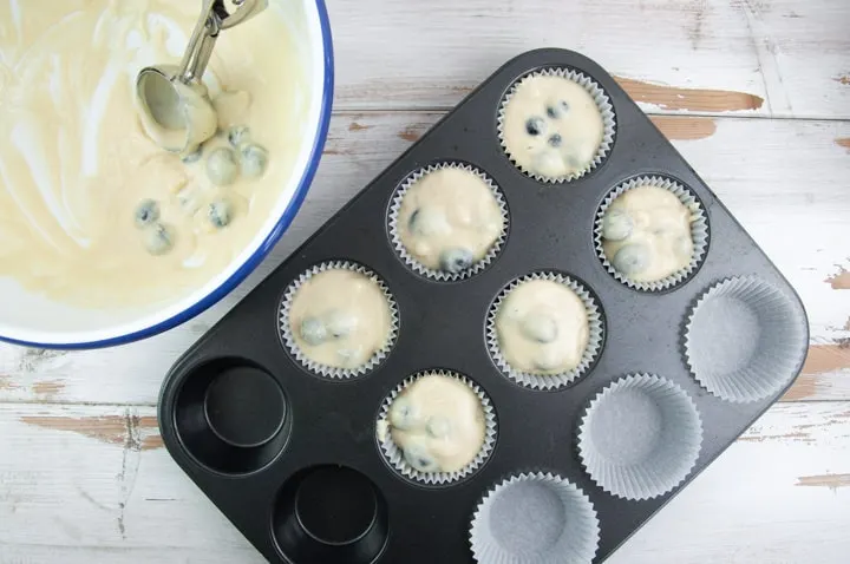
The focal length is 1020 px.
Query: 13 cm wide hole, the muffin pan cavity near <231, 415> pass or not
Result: Yes
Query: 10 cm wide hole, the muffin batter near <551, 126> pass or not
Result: Yes
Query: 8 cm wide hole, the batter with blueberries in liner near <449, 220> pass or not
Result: Yes
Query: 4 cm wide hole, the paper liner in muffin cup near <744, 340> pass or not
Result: No
